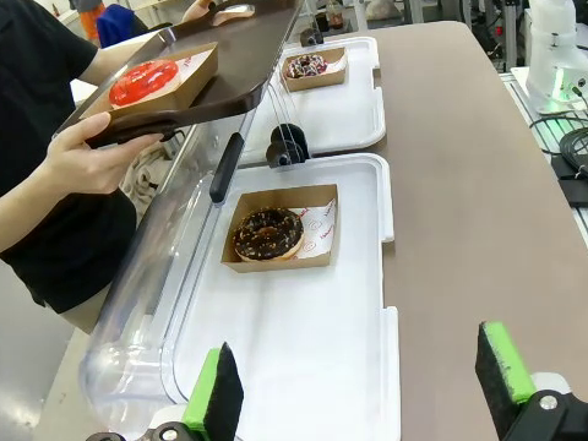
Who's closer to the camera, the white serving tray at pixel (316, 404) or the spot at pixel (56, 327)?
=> white serving tray at pixel (316, 404)
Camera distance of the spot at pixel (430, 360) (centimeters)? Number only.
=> 42.8
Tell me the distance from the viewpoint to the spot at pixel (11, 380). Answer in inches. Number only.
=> 63.8
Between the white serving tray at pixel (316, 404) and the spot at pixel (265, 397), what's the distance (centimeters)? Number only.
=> 5.5
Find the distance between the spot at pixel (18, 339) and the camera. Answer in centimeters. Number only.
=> 179.7
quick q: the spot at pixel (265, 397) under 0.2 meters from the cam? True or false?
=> false
